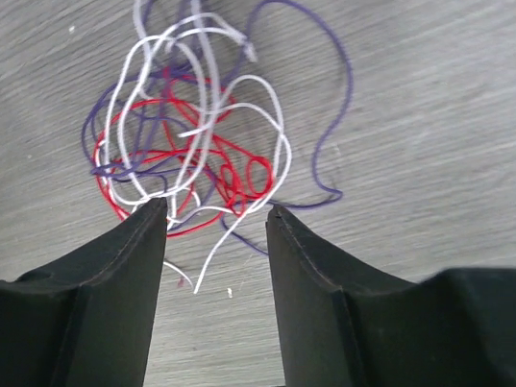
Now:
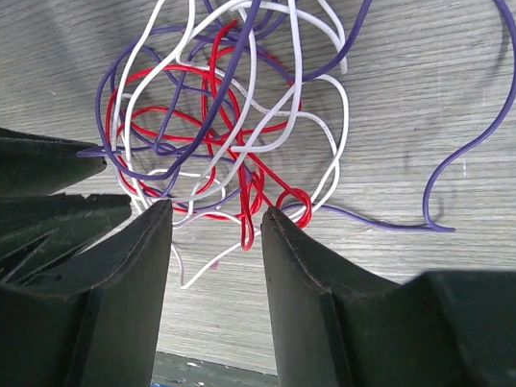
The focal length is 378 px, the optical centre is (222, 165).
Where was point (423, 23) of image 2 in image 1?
[279, 57]
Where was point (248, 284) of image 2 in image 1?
[212, 294]
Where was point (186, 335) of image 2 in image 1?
[169, 369]
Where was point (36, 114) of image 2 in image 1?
[14, 178]
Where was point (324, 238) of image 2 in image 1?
[260, 231]
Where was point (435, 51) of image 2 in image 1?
[292, 73]
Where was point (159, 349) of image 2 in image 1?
out of view
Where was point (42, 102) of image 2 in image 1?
[20, 165]
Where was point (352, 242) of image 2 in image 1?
hidden
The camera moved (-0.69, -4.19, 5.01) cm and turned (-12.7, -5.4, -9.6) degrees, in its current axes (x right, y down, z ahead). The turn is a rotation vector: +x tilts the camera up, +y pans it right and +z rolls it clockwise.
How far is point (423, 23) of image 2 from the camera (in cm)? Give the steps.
Match in image 1: (279, 57)
Lens distortion: small
With the camera's turn undone = (279, 57) rotated by (12.7, 5.4, 9.6) degrees = (350, -29)
Shift in x = 350 - 423 = -73 px
Pixels from centre = 350 - 222 = 128 px
Depth = (focal length * move right - pixels from centre * move ahead) / shift = (378 * (-0.69) - 128 * 5.01) / (-73) = (-260.82 - 641.28) / (-73) = -902.1 / (-73) = 12.4 cm
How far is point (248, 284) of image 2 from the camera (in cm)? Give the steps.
Match in image 1: (212, 294)
Lens distortion: small
With the camera's turn undone = (212, 294) rotated by (12.7, 5.4, 9.6) degrees = (234, 206)
Shift in y = 206 - 284 = -78 px
Pixels from centre = 206 - 165 = 41 px
Depth = (focal length * move down - pixels from centre * move ahead) / shift = (378 * (-4.19) - 41 * 5.01) / (-78) = (-1583.82 - 205.41) / (-78) = -1789.23 / (-78) = 22.9 cm
